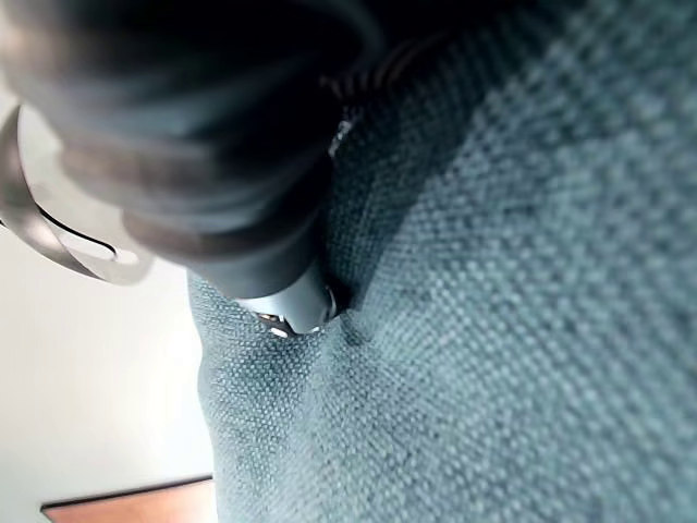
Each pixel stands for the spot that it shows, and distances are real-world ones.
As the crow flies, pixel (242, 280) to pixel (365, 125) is 4.3 centimeters.
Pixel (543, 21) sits 4.9 centimeters from the camera.
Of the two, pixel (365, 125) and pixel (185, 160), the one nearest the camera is pixel (185, 160).
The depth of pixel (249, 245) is 6.7 centimeters.
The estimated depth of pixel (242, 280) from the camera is 7.7 centimeters.
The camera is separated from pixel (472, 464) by 6.4 centimeters.
